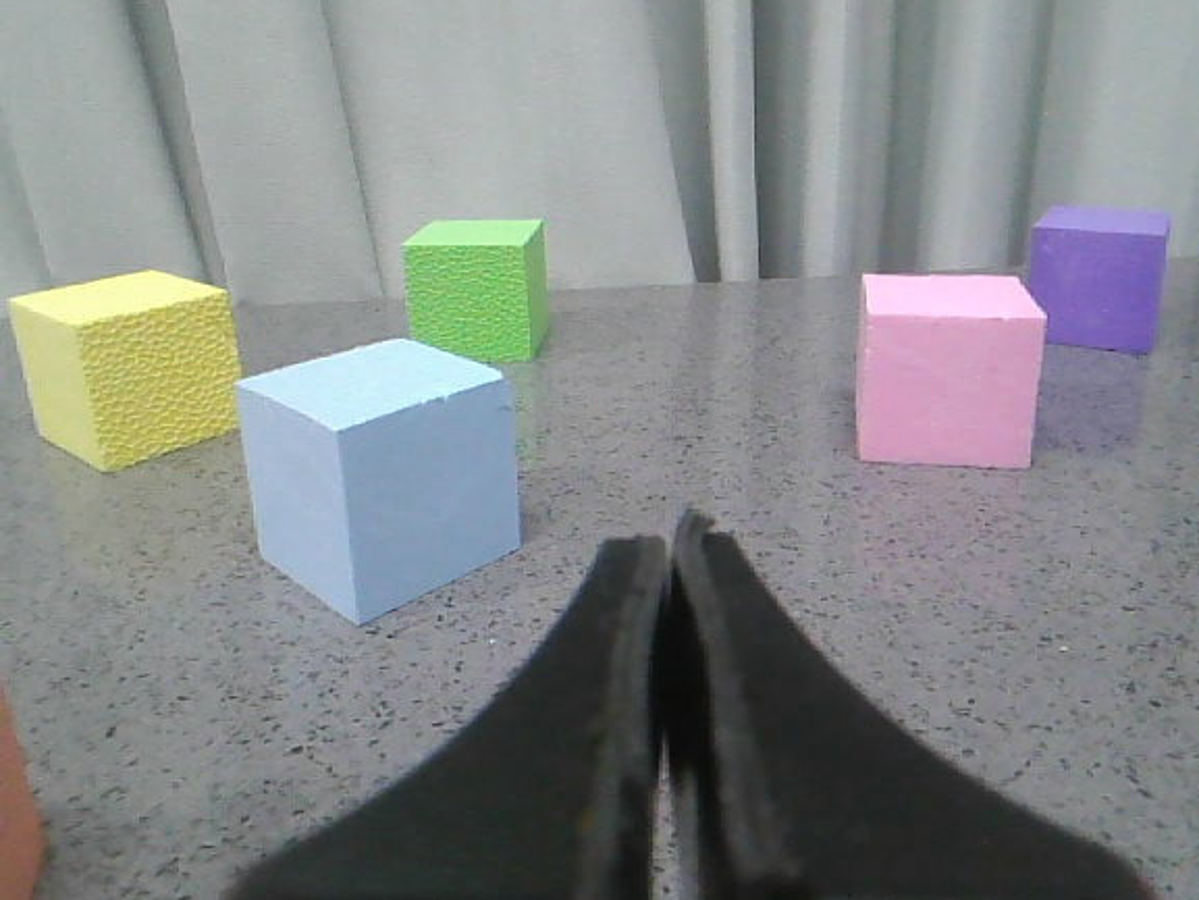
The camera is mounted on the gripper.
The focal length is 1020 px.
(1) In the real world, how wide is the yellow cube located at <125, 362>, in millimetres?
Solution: 85
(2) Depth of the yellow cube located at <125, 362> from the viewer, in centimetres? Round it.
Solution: 39
